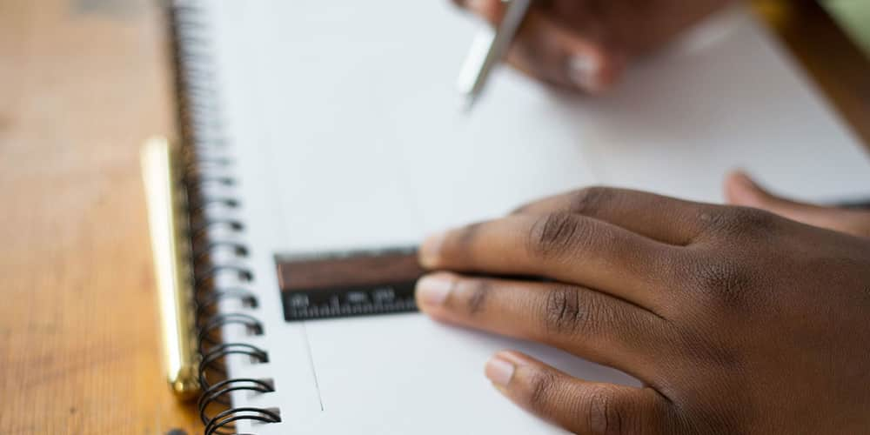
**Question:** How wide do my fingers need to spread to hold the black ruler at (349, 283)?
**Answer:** 22 mm

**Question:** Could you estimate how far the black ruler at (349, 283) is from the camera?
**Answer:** 440 mm

